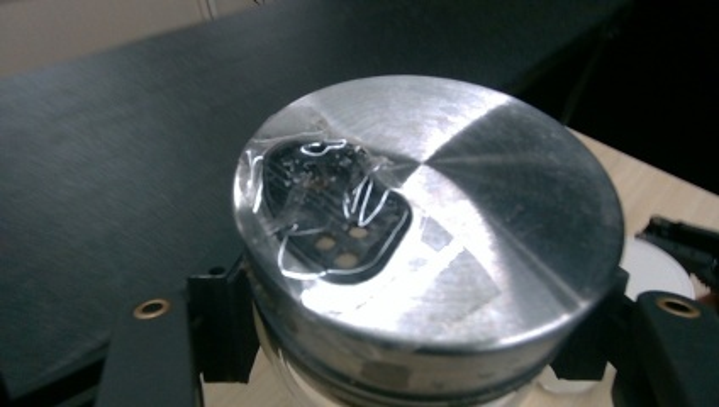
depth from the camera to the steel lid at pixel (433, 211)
7.6 cm
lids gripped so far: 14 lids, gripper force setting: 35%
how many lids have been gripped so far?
14 lids have been gripped so far.
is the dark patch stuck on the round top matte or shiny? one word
Shiny
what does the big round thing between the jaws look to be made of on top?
Brushed metal
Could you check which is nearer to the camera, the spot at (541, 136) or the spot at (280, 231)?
The spot at (280, 231)
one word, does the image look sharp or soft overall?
Soft
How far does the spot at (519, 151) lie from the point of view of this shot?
8.9 cm
